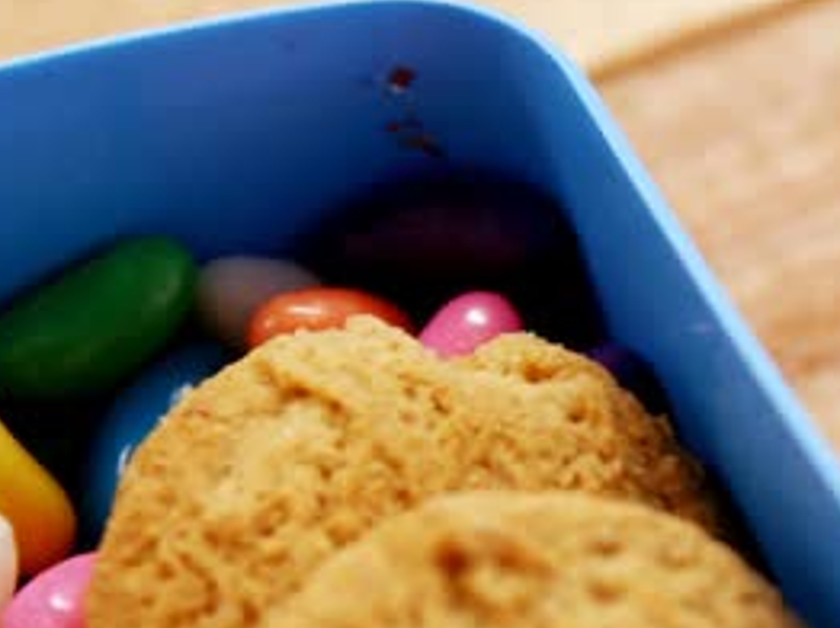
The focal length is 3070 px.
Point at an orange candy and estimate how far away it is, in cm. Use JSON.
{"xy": [319, 312], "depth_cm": 25.4}
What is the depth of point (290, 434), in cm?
23.1
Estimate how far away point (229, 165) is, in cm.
26.3
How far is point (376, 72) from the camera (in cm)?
26.0
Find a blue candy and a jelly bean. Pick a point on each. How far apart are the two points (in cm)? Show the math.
Blue candy: at (139, 424), depth ≈ 25.6 cm
Jelly bean: at (88, 325), depth ≈ 25.7 cm
Gap in the image plane ≈ 0.9 cm
Depth gap = 25.7 − 25.6 = 0.1 cm
Straight-line distance = √(gap in the image plane² + depth gap²) = √(0.9² + 0.1²) = 0.9 cm
